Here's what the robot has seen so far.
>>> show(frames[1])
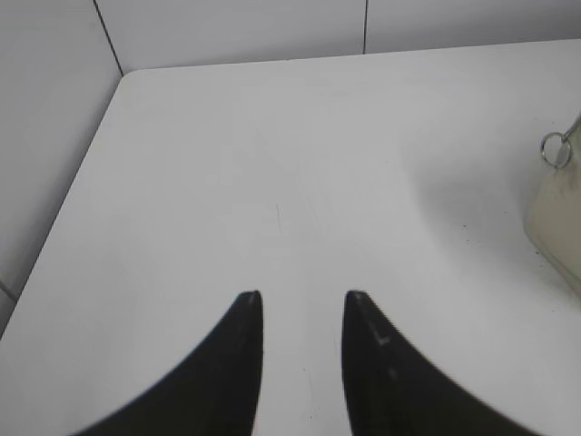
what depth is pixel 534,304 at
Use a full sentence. The z-distance from the camera to pixel 534,304 is 385 millimetres.
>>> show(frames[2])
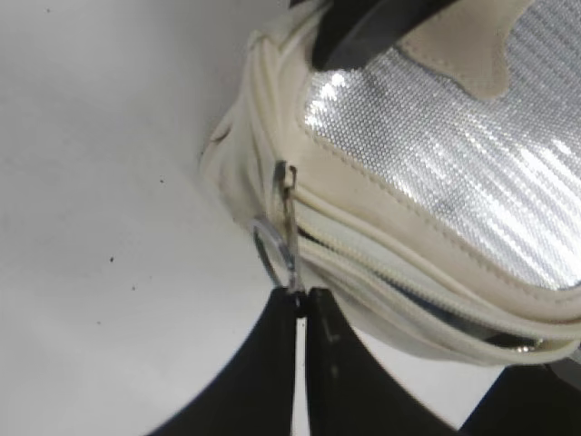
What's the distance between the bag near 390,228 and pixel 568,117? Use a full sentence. The Euclidean distance from the bag near 390,228 to pixel 568,117 measures 69 millimetres.
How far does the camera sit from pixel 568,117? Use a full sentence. The depth at pixel 568,117 is 141 millimetres.
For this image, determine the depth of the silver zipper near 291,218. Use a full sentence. The range from the camera to the silver zipper near 291,218 is 113 millimetres.
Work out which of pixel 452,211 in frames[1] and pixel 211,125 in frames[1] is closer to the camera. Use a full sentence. Between pixel 211,125 in frames[1] and pixel 452,211 in frames[1], the nearer to the camera turns out to be pixel 452,211 in frames[1].
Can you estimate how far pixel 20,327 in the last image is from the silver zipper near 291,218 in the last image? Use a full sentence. distance from the silver zipper near 291,218 in the last image to pixel 20,327 in the last image is roughly 170 millimetres
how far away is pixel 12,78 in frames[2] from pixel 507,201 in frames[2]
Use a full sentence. The direct distance between pixel 507,201 in frames[2] and pixel 12,78 in frames[2] works out to 228 millimetres.
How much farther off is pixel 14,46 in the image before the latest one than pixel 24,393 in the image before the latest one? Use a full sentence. Pixel 14,46 in the image before the latest one is farther from the camera than pixel 24,393 in the image before the latest one by 103 millimetres.
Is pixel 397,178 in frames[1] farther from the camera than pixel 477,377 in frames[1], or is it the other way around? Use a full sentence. Measured from the camera, the farther of pixel 397,178 in frames[1] and pixel 477,377 in frames[1] is pixel 397,178 in frames[1].
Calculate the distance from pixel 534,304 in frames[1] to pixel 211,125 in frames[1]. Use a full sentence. The distance of pixel 534,304 in frames[1] from pixel 211,125 in frames[1] is about 420 millimetres.
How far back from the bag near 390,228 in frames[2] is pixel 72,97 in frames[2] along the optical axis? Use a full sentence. Seen from the camera, pixel 72,97 in frames[2] lies further off than the bag near 390,228 in frames[2] by about 101 millimetres.
